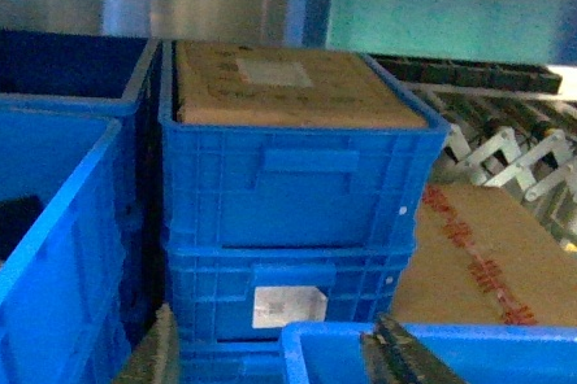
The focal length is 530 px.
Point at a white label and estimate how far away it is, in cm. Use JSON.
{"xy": [280, 305], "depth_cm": 67.9}
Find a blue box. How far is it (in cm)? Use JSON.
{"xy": [212, 283], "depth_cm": 64.3}
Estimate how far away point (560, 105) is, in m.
1.200
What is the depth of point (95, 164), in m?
0.461
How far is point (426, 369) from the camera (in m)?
0.083
